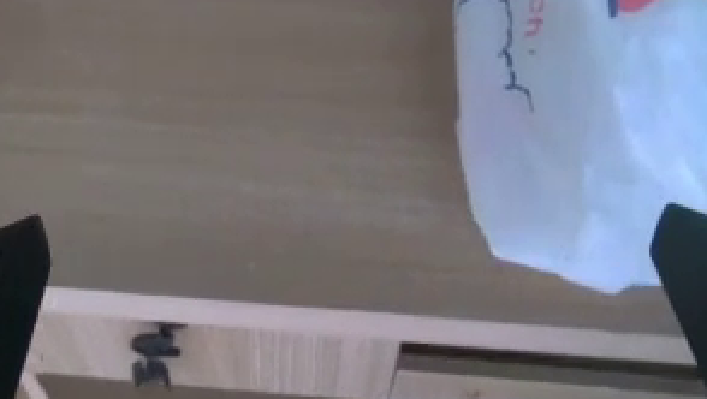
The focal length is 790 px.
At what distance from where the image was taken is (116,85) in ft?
1.714

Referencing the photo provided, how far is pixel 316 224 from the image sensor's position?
0.461 m

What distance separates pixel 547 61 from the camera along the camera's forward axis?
418 millimetres

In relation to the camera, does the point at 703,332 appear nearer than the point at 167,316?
Yes

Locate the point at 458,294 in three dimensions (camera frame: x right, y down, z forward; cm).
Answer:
(5.6, 5.3, 43.8)

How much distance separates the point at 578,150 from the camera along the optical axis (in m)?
0.393

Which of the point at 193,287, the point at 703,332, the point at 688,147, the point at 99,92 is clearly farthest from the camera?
the point at 99,92

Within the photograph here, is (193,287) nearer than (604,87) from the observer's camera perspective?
No

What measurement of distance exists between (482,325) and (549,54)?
144 millimetres

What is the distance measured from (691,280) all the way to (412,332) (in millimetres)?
320

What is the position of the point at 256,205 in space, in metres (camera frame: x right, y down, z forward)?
(-0.058, 0.005, 0.467)

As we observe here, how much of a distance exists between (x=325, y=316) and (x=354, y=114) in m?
0.151

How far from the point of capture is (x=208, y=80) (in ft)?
1.741

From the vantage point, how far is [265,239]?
1.481 ft

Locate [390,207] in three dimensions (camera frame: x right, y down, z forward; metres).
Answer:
(0.021, 0.006, 0.474)

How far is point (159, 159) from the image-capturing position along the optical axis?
0.483 m

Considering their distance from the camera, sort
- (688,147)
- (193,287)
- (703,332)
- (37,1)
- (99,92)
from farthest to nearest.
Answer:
(37,1), (99,92), (193,287), (688,147), (703,332)

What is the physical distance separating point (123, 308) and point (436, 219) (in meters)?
0.187

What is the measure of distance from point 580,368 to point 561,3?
0.241m

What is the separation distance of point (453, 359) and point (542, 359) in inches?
2.29

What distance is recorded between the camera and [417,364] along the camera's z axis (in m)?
0.515

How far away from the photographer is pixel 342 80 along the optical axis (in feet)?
1.773

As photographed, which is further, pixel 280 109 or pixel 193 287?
pixel 280 109
